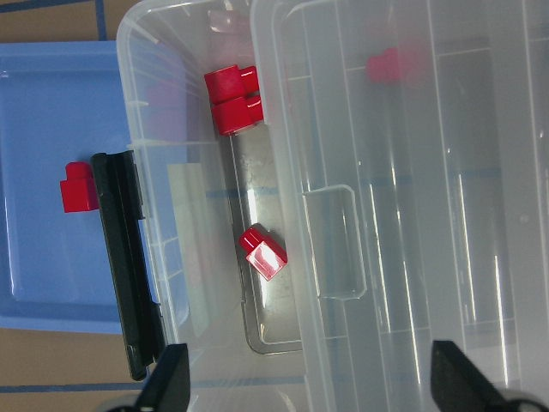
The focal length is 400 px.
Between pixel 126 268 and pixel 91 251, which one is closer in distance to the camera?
pixel 126 268

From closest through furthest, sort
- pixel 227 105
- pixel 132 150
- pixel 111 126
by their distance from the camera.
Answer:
1. pixel 132 150
2. pixel 227 105
3. pixel 111 126

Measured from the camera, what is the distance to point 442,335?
1.147ft

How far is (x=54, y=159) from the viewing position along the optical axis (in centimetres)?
47.6

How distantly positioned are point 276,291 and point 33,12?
0.430 metres

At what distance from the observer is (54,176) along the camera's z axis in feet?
1.571

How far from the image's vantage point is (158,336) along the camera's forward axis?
12.66 inches

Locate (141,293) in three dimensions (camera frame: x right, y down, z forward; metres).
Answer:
(-0.107, 0.067, 0.314)

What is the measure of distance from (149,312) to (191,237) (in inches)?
2.83

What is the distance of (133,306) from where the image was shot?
0.308 meters

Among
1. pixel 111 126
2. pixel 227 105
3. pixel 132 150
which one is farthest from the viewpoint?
pixel 111 126

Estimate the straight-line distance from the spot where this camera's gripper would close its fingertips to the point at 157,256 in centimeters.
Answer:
18.0

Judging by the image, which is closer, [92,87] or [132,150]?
[132,150]

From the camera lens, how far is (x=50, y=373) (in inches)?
20.16

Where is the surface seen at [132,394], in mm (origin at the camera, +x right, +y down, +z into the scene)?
(-184, 238, 506)

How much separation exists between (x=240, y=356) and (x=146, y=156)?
277mm

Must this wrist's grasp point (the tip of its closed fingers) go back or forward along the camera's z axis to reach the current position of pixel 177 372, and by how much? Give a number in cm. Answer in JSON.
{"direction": "back", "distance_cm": 2.9}

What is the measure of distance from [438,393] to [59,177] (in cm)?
47.6

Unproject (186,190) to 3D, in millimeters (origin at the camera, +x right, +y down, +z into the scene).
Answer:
(-79, -15, 351)

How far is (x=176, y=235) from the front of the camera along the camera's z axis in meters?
0.325

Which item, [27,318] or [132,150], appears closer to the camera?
[132,150]

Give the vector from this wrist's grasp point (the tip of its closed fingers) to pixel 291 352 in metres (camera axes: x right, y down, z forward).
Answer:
(0.005, 0.118, 0.322)

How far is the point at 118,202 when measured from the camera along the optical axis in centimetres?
30.1

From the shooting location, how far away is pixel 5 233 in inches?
19.28

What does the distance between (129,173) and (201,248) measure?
10.1 cm

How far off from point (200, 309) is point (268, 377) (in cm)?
18.9

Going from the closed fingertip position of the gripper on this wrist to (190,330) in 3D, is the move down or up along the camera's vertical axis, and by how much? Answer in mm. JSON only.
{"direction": "down", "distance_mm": 45}
